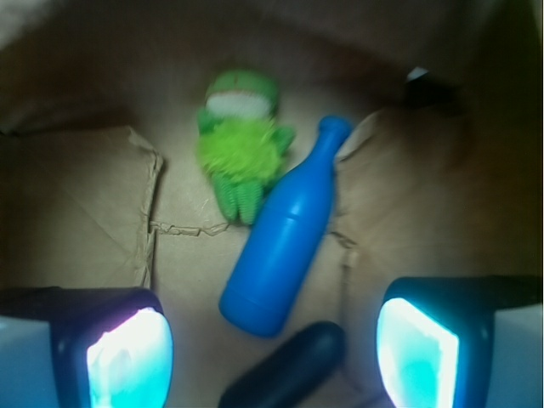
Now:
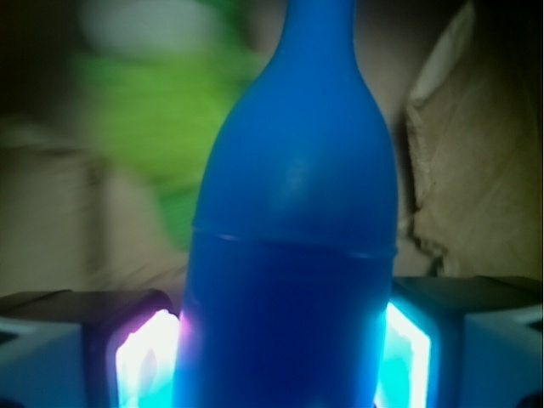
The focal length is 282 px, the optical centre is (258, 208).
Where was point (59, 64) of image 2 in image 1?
[152, 100]
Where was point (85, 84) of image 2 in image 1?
[166, 116]
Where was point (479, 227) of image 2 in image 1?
[378, 235]
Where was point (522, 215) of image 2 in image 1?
[408, 233]
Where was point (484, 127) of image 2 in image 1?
[388, 177]
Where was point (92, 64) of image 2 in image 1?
[171, 105]
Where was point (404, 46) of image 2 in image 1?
[348, 125]
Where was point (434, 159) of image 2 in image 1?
[353, 190]
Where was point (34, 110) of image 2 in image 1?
[133, 123]
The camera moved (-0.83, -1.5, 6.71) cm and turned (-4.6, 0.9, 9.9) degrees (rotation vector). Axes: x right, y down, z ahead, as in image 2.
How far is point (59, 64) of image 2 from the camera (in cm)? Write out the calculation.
Same point in image 1: (152, 100)
Lens distortion: too large to triangulate
Estimated depth: about 8.8 cm
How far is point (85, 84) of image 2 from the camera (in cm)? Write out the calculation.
Same point in image 1: (166, 116)
Lens distortion: too large to triangulate
Estimated depth: about 8.8 cm
